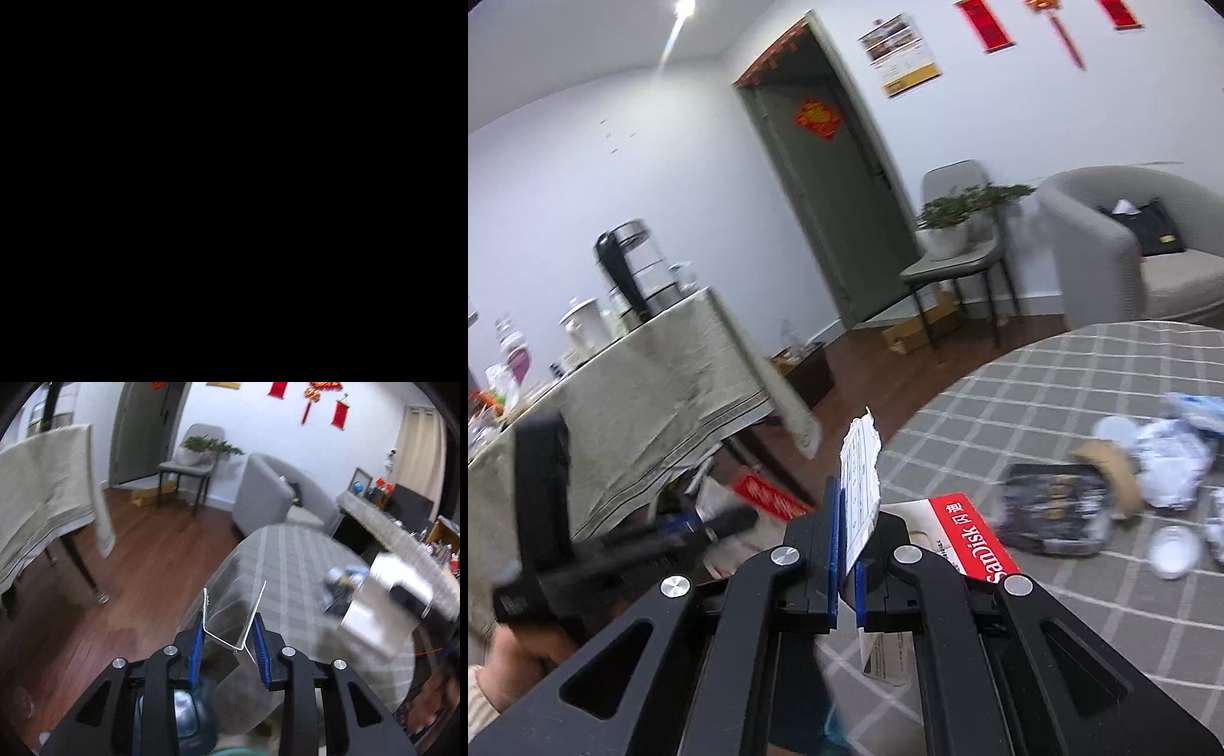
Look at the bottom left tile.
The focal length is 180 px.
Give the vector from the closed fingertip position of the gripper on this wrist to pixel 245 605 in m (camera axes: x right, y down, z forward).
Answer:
(0.021, 0.006, 0.085)

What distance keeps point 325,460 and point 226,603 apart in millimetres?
1767

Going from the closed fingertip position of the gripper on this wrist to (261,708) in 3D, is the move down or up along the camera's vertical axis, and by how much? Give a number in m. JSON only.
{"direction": "down", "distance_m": 0.145}

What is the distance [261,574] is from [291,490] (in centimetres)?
81.2

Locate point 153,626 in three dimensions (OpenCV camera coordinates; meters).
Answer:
(-0.320, 0.231, 0.679)

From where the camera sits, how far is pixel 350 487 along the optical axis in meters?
1.345

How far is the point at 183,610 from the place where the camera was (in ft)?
2.572

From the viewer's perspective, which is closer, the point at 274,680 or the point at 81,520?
the point at 274,680

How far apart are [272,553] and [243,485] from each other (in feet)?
3.400

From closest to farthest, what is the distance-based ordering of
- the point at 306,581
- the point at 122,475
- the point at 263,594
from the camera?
the point at 263,594
the point at 306,581
the point at 122,475

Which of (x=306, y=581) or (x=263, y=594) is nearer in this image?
(x=263, y=594)

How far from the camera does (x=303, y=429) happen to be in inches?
43.73

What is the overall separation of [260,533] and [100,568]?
2.980ft

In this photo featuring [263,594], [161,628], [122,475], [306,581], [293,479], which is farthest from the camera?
[122,475]

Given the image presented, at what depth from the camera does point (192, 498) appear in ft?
5.576

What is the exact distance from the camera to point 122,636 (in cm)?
59.6

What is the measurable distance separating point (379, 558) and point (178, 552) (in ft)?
3.508

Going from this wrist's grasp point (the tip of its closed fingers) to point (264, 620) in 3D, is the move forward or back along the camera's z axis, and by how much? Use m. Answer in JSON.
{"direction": "forward", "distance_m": 0.065}

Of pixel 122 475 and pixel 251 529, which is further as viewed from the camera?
pixel 122 475

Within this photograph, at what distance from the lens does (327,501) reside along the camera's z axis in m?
1.191

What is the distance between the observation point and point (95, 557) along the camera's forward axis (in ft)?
2.786

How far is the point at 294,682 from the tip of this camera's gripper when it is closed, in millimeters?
80

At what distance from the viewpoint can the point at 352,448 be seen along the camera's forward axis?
1.084m

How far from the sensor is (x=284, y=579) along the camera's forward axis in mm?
265

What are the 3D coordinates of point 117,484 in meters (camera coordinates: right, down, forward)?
(-1.465, -1.159, 1.785)

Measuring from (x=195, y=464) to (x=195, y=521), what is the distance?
0.492m

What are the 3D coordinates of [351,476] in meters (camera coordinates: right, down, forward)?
(1.249, -0.976, 1.280)
